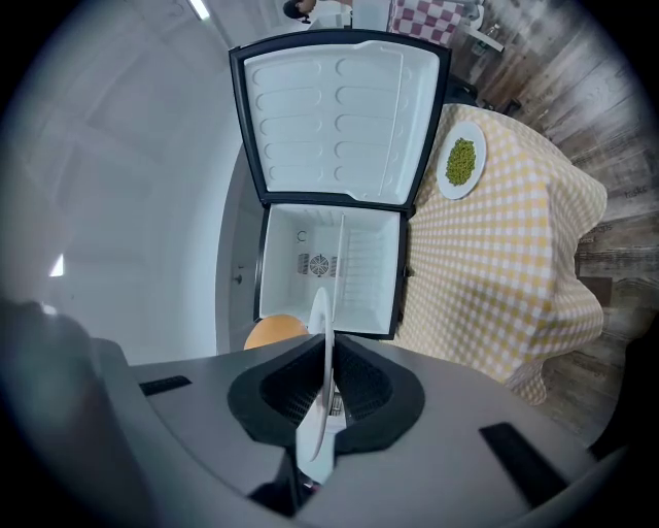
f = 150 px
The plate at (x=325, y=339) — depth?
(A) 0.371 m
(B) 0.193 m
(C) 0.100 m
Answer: (C)
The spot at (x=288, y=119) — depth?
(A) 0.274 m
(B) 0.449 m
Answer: (A)
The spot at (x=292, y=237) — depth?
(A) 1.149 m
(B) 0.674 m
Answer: (B)
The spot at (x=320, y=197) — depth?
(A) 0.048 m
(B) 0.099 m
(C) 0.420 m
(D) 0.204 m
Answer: (C)
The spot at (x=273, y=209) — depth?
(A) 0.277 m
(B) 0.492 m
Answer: (B)
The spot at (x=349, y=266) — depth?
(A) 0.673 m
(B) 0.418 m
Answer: (A)
